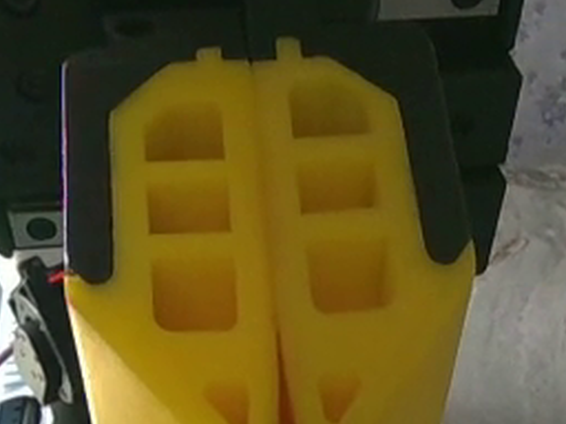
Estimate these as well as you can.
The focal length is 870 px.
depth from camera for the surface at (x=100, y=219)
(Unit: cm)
~10.8 cm.

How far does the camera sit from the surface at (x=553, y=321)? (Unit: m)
~0.617 m.

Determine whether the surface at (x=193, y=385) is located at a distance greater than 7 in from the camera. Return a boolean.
False

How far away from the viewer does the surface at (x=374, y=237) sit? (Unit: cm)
~10.8 cm.

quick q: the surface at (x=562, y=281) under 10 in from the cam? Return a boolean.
False

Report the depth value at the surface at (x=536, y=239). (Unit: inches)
~27.4 in.

